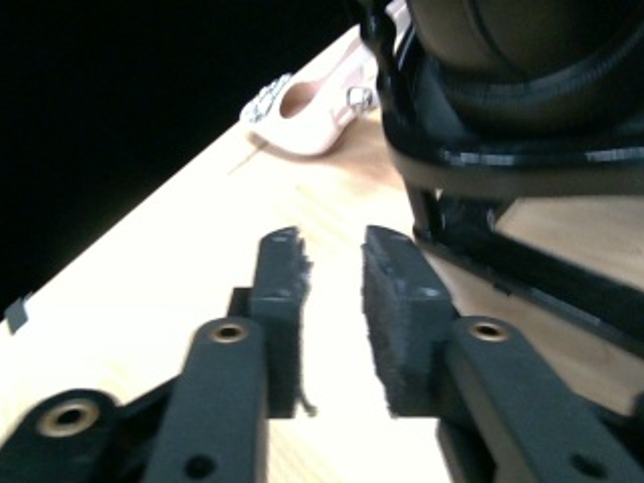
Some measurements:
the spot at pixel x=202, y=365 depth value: 64mm
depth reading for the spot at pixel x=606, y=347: 219mm
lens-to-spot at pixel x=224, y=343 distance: 69mm
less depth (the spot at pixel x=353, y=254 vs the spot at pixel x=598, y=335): the spot at pixel x=598, y=335
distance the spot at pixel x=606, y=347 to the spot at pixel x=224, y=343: 218mm
